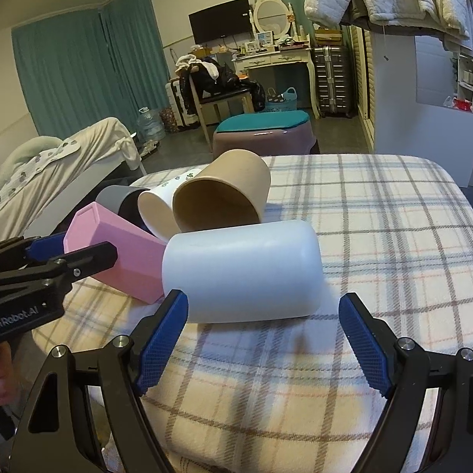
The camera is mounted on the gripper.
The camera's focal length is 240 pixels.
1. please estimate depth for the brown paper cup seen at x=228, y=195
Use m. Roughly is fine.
0.29 m
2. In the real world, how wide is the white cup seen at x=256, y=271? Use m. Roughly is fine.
0.06 m
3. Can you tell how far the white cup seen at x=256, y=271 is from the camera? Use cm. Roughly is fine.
14 cm
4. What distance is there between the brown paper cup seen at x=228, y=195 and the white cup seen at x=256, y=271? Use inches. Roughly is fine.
7 in
